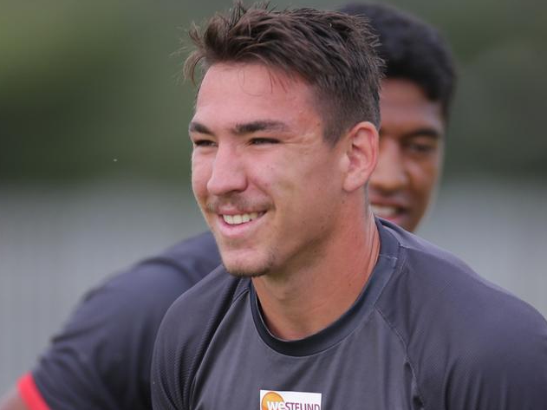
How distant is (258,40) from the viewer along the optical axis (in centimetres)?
677

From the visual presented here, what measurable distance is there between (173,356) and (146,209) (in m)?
16.3

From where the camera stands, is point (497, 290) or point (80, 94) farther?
point (80, 94)

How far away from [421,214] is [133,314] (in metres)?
2.51

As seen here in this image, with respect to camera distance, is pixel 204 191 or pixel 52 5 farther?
pixel 52 5

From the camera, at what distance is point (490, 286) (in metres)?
6.53

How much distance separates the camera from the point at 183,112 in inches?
1244

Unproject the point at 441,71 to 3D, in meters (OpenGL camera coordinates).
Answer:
(0.82, 0.65, -10.92)

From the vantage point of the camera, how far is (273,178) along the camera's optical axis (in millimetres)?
6527

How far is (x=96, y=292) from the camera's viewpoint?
8.90m

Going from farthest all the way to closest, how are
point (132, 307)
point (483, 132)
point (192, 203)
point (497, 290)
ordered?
point (483, 132), point (192, 203), point (132, 307), point (497, 290)

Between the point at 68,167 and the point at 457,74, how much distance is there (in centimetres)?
2014

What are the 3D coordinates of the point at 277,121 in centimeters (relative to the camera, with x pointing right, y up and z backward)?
(1, 24, -656)

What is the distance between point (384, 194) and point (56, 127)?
22.3 metres

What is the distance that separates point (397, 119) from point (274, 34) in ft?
11.3

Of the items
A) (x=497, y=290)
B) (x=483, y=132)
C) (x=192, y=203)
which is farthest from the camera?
(x=483, y=132)

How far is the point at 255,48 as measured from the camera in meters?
6.77

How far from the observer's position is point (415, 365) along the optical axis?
20.3 ft

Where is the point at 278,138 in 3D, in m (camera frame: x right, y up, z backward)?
(0.02, 0.20, -6.56)

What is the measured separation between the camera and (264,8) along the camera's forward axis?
7.30m

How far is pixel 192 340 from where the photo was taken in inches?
282

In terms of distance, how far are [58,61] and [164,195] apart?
9.75 metres

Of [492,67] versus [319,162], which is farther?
[492,67]
